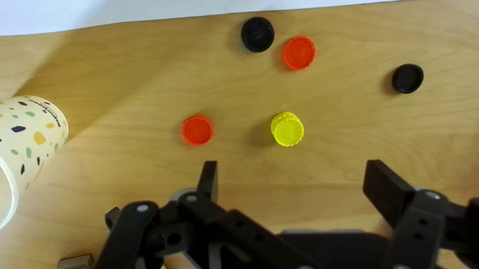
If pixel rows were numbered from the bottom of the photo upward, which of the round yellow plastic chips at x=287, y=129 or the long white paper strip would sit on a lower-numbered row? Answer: the round yellow plastic chips
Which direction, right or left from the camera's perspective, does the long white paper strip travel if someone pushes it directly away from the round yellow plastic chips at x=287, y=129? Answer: left
